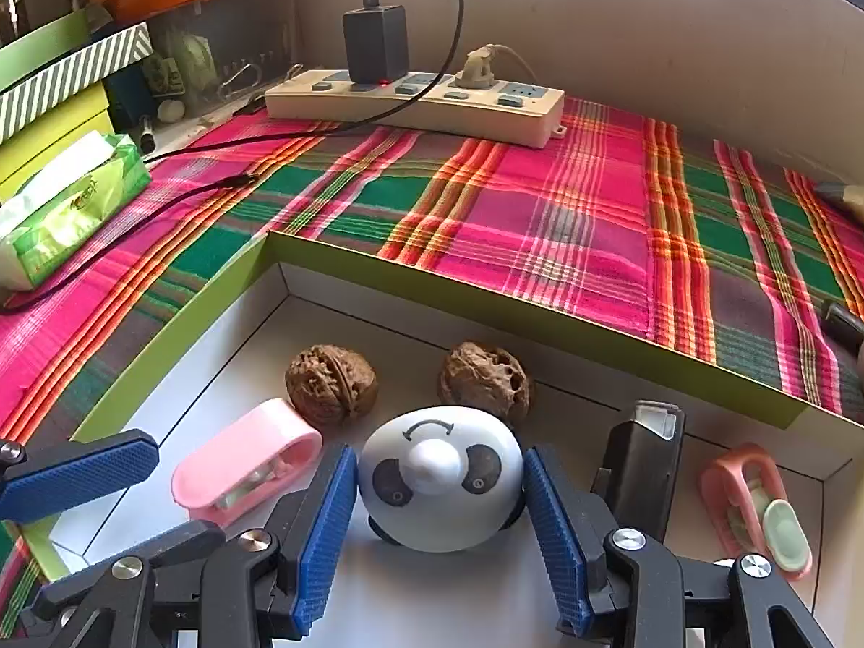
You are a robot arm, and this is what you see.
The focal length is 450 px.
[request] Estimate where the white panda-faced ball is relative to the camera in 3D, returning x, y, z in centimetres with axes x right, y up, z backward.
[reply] (0.1, -3.1, -10.8)
